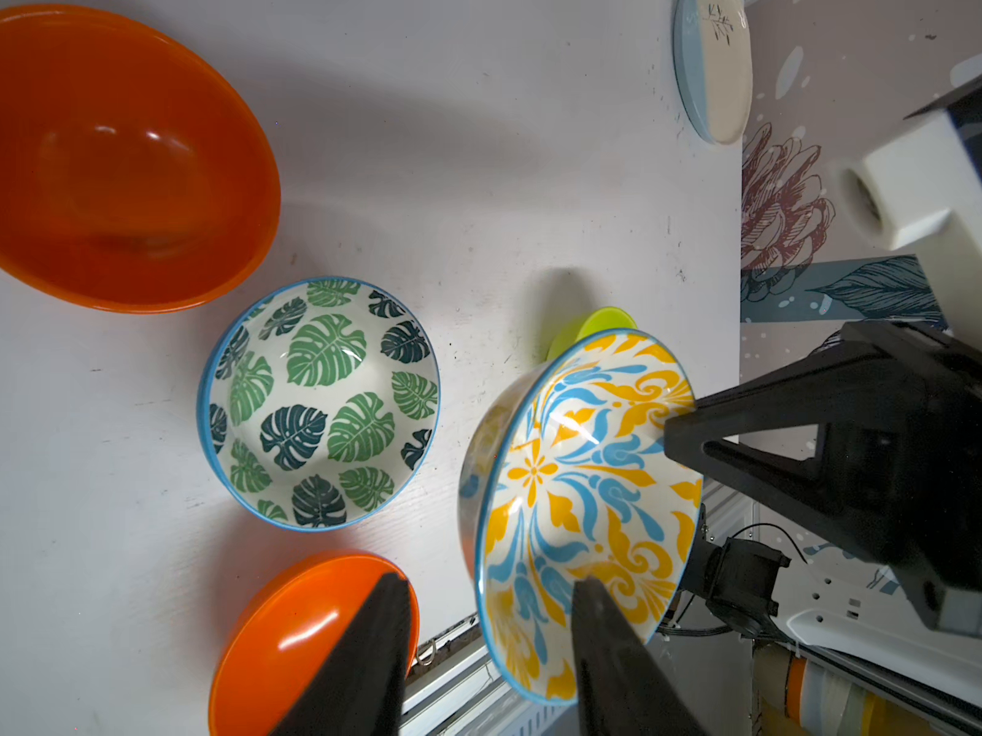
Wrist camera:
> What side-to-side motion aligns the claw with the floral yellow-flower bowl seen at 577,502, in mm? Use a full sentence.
To line the gripper up with the floral yellow-flower bowl seen at 577,502, it needs to move 38 mm to the right.
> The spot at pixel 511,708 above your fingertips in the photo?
No.
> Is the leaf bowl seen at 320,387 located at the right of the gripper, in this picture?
no
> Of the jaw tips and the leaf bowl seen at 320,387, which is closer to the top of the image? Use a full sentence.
The leaf bowl seen at 320,387 is nearer the top of the image than the jaw tips.
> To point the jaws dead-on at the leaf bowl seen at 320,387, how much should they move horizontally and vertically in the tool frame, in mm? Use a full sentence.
It's 106 mm to the left and 39 mm down in the gripper's frame.
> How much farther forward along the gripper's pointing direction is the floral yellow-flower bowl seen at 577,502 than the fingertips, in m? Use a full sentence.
For the fingertips to be even with the floral yellow-flower bowl seen at 577,502, the arm must advance 0.080 m.
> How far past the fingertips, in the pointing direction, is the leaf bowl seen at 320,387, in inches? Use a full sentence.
Depth-wise, along the approach, the leaf bowl seen at 320,387 lies in front of the fingers by 6.1 in.
